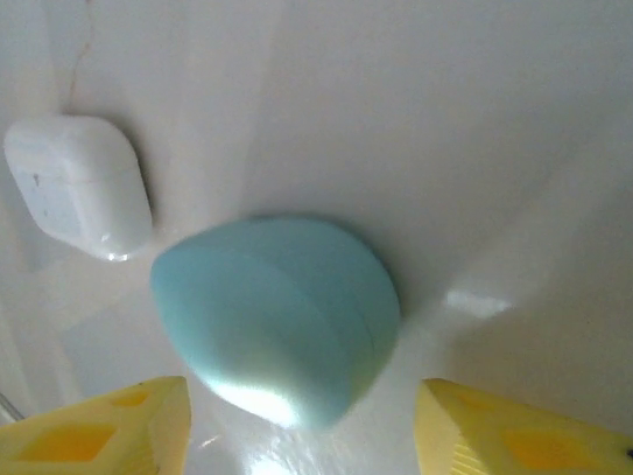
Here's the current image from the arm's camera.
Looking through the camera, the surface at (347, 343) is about 7.8 cm away.
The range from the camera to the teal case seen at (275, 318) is 7.8 cm.
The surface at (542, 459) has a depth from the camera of 7.1 cm.
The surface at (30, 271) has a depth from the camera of 25.8 cm.
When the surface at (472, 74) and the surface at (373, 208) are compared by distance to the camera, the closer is the surface at (472, 74).
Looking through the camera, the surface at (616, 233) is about 6.5 cm away.
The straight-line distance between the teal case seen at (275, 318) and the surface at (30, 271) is 24.1 cm.
